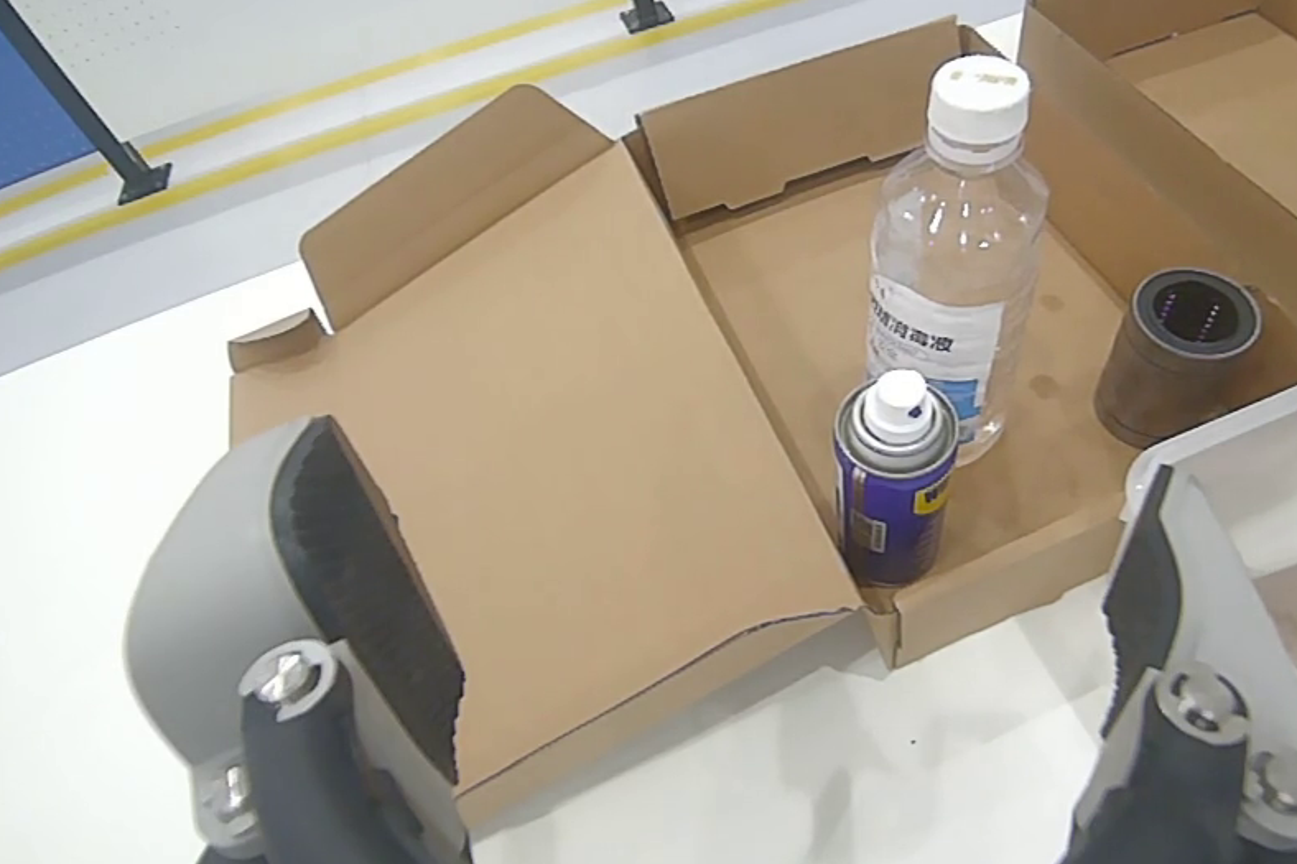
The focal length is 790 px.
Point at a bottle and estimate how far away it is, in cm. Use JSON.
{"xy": [962, 211], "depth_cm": 26.2}
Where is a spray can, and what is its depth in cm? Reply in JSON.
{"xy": [896, 433], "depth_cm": 26.4}
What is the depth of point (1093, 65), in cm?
44.0
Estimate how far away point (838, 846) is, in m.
0.290
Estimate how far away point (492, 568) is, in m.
0.335
